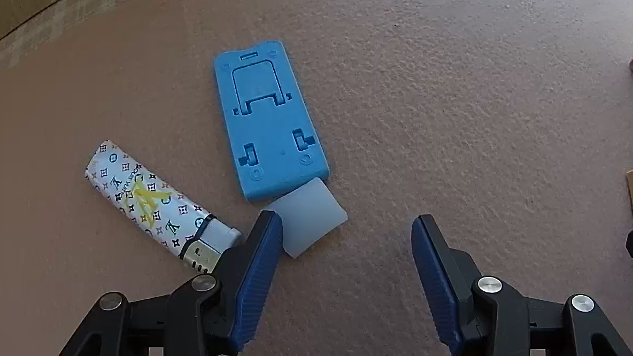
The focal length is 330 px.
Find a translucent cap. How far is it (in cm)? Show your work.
Location: (311, 215)
Edge pixels: (288, 193), (320, 238)
Apparent span = sqrt((320 - 288)^2 + (238 - 193)^2) = 55 px
Actual span: about 2.2 cm
Distance = focal length * actual span / apparent span = 330 * 2.2 / 55 = 13.2 cm
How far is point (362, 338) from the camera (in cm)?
11.4
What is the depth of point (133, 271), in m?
0.112
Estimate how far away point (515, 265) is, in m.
0.131
